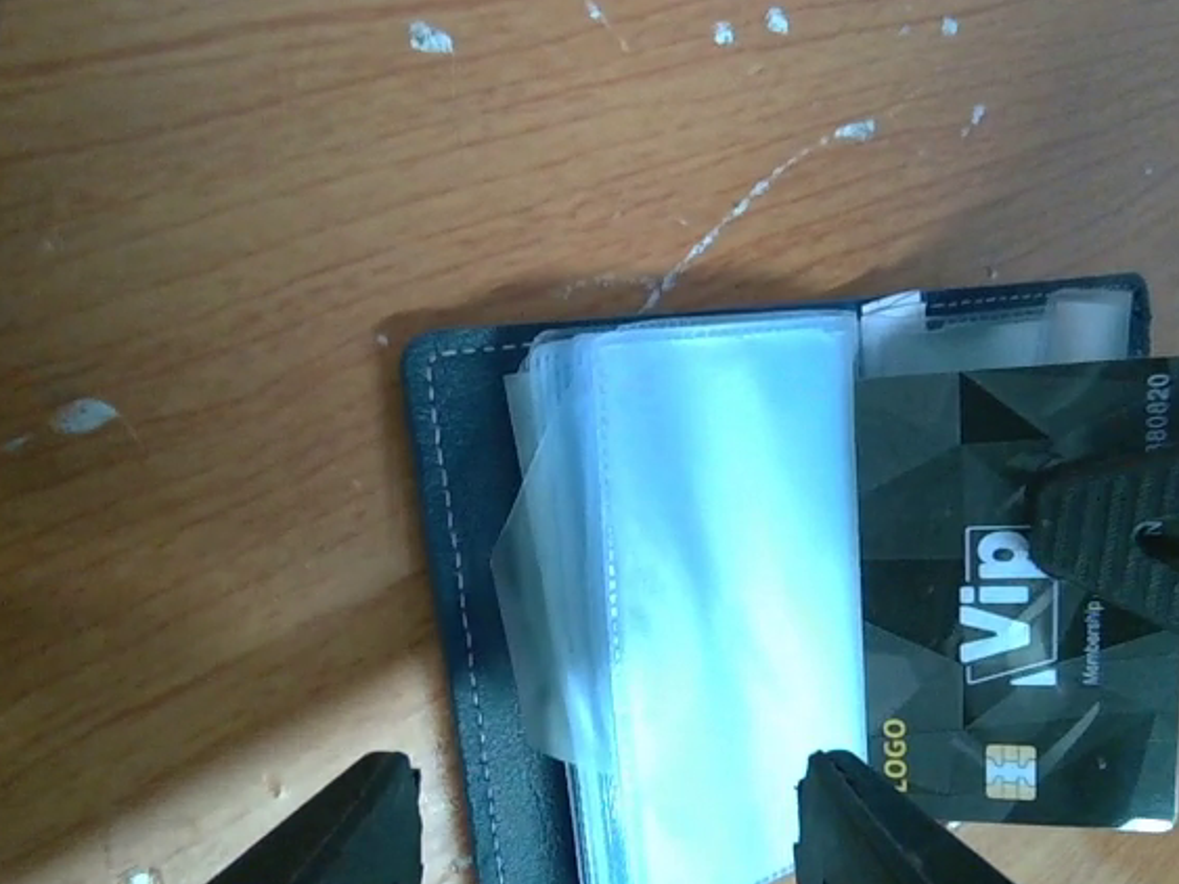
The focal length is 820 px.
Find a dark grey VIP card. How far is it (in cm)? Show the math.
Location: (1022, 698)
Opposite edges: (1026, 369), (1026, 822)
Size in the image = 822 − 369 = 453 px
True size ≈ 8.4 cm
Depth = focal length × true size ÷ size in the image = 820 × 8.4 ÷ 453 = 15.2 cm
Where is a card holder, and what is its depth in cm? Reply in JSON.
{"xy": [468, 478], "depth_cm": 11.8}
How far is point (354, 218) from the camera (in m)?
0.11
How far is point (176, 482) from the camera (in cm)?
10.3
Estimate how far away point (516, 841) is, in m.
0.13
